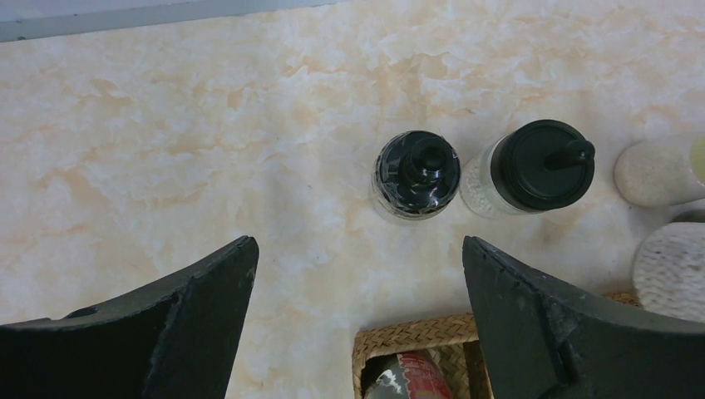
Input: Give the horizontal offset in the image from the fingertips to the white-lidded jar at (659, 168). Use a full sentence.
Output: The left-right offset of the white-lidded jar at (659, 168) with respect to the end effector is 25 cm to the right.
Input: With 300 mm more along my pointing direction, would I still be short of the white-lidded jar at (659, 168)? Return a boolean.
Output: false
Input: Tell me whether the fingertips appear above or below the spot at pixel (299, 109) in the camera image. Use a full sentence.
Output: In the camera image, the fingertips are below the spot at pixel (299, 109).
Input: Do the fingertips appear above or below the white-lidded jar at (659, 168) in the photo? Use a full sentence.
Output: In the photo, the fingertips are below the white-lidded jar at (659, 168).
